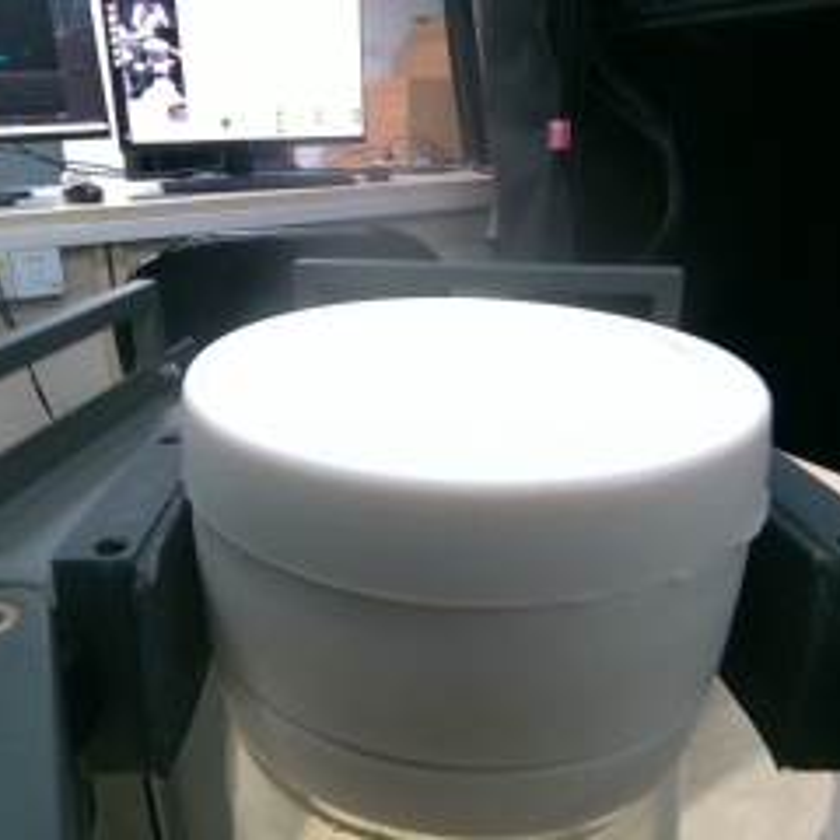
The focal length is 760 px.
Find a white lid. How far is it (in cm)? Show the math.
Position in the image: (470, 411)
Edge pixels: (187, 451), (768, 451)
Span in pixels = 768 - 187 = 581 px
Physical span ≈ 5.4 cm
Distance from the camera = focal length × physical span / span in pixels = 760 × 5.4 / 581 = 7.1 cm
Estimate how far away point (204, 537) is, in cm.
7.4
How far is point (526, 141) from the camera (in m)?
1.530
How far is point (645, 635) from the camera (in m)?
0.066
